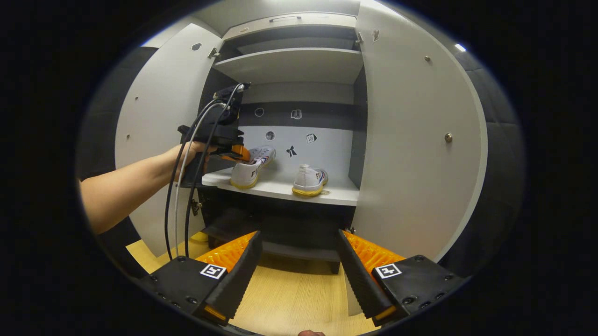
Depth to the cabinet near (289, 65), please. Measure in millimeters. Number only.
389
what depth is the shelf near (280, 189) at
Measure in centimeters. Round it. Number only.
37
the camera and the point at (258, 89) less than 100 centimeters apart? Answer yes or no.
Yes.
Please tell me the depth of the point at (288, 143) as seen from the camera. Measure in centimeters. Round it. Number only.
59
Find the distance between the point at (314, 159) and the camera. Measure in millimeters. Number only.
593
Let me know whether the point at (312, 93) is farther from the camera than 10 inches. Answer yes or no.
Yes.
